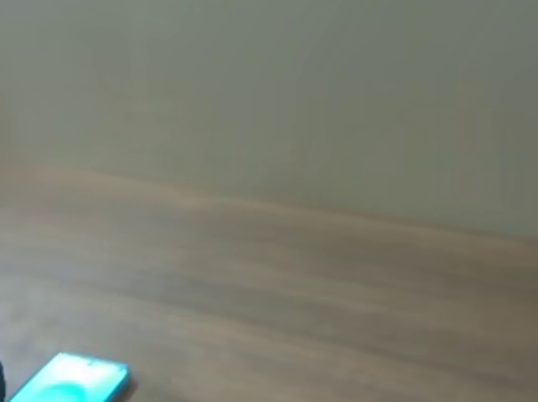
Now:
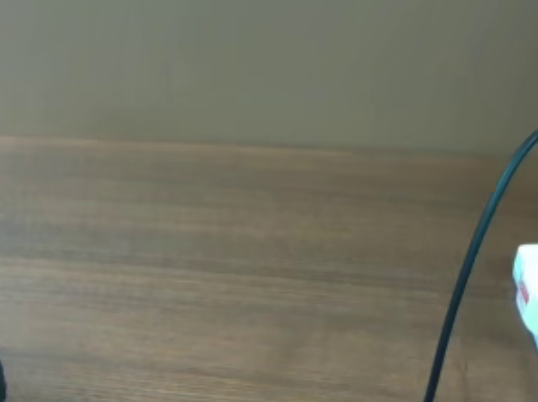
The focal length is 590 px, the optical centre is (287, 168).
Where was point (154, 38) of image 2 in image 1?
[338, 118]
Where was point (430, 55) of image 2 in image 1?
out of view
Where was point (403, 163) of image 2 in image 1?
out of view
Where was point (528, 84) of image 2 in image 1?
out of view
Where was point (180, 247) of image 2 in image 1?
[350, 325]
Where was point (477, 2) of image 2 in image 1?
out of view
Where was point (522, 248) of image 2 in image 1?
out of view
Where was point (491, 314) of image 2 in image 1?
out of view
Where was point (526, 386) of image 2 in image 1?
out of view
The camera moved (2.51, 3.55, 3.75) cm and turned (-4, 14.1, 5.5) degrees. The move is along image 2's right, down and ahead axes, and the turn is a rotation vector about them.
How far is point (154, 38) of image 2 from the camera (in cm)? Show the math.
Match in image 1: (338, 118)
Lens distortion: small
Corrected for the turn = (338, 118) rotated by (4, -14.1, -5.5) degrees = (185, 78)
Shift in y = 78 − 38 = 40 px
Pixels from centre = 78 − 168 = -90 px
Depth = (focal length × move down − pixels from centre × move ahead) ÷ shift = (590 × 3.55 − (-90) × 3.75) ÷ 40 = (2094.5 − (-337.5)) ÷ 40 = 2432 ÷ 40 = 60.8 cm
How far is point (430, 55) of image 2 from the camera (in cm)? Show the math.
Match in image 1: out of view, so can't triangulate
Depth ≈ 59.2 cm
